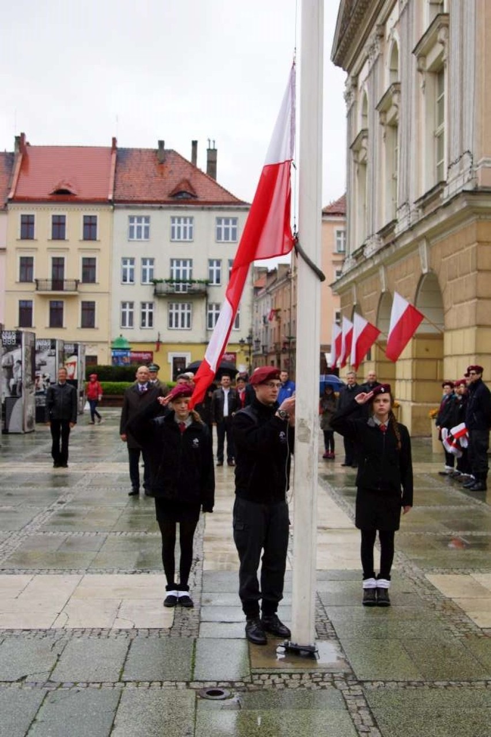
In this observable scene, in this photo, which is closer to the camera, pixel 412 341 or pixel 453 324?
pixel 453 324

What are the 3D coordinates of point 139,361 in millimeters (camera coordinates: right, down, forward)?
(-7616, -475, 60406)

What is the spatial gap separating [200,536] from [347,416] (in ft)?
11.2

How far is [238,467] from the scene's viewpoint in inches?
243

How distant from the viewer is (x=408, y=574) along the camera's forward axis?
313 inches

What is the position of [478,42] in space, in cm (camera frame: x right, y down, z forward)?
(524, -735, 1902)

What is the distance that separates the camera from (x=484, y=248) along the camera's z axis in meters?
18.8

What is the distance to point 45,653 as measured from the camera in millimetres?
5551

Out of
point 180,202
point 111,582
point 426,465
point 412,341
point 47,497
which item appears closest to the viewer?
point 111,582

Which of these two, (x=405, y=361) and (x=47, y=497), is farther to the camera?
(x=405, y=361)

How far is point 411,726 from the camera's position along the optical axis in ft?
14.6

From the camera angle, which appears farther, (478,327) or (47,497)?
(478,327)

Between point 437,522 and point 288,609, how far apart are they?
455 centimetres

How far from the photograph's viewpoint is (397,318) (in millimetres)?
18781

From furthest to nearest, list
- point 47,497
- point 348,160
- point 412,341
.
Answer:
point 348,160 > point 412,341 > point 47,497

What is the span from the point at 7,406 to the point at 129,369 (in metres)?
23.7

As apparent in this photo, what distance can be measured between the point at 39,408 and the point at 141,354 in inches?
1229

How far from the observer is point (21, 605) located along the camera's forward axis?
22.0 feet

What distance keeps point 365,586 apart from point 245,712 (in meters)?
2.48

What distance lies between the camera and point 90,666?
209 inches

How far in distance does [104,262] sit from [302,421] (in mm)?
57067

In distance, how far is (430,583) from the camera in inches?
298

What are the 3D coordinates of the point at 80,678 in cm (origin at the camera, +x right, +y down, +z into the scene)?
(-100, 188, 511)
